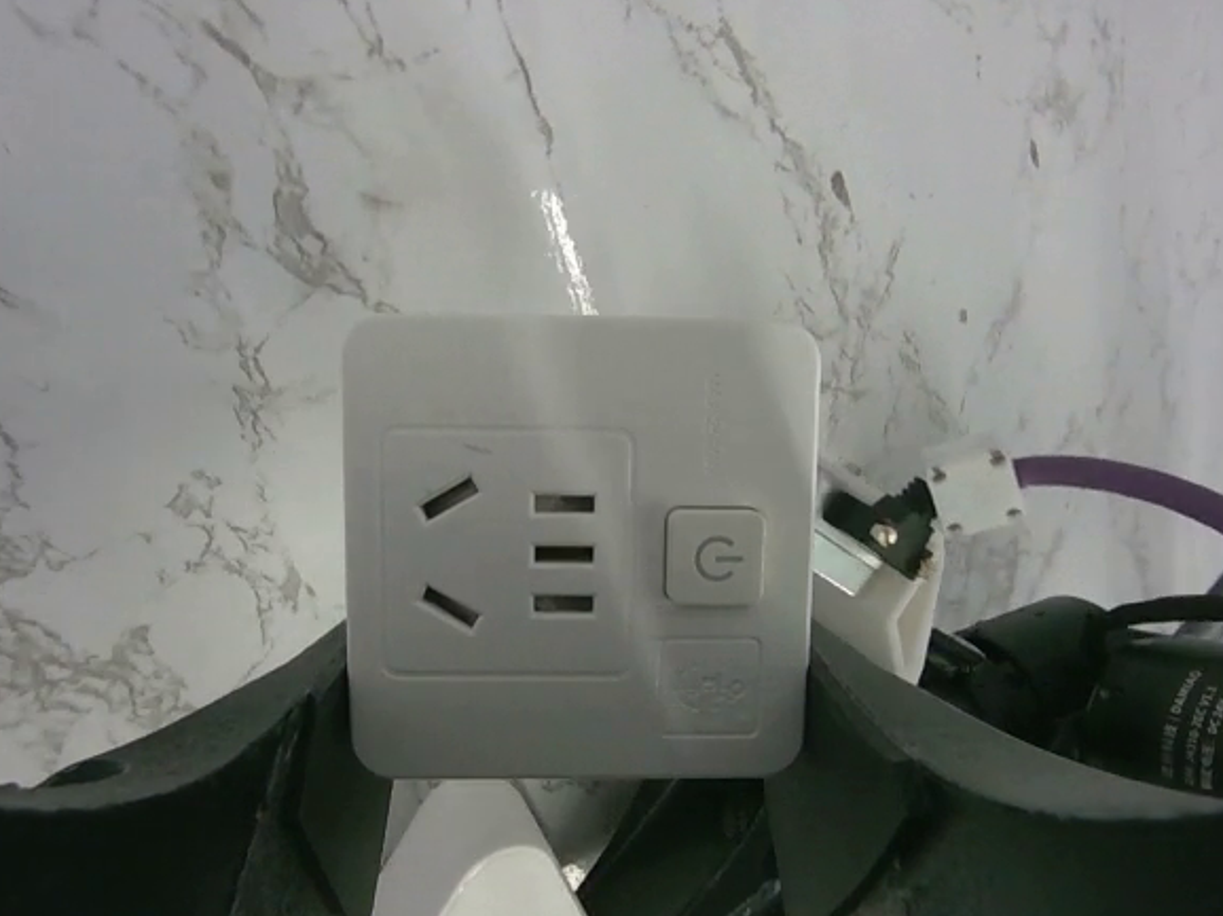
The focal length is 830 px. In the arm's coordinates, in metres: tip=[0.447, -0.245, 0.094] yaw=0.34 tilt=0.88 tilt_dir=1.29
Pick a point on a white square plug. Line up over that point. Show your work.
White square plug: at (578, 553)
Spot straight below the gripper: (398, 523)
Error right in the image ≈ -0.023 m, ignoring height (the point only appears right of the landing spot because of the viewpoint)
Error up in the image ≈ 0.021 m, ignoring height (the point only appears below the landing spot because of the viewpoint)
Image right, in the arm's axes = (cos(yaw), sin(yaw)) = (cos(0.34), sin(0.34)) = (0.943, 0.333)
Image up, in the arm's axes = (-sin(yaw), cos(yaw)) = (-0.333, 0.943)
Move = error right × image right + error up × image up = -0.023 × (0.943, 0.333) + 0.021 × (-0.333, 0.943) = (-0.029, 0.012) m
Goal = tip + move = (0.447, -0.245) + (-0.029, 0.012) = (0.418, -0.233) m
Distance to move = √((-0.029)² + 0.012²) = 0.031 m
Lined up before moving (within 0.02 m)? 0.031 ≥ 0.02, so no
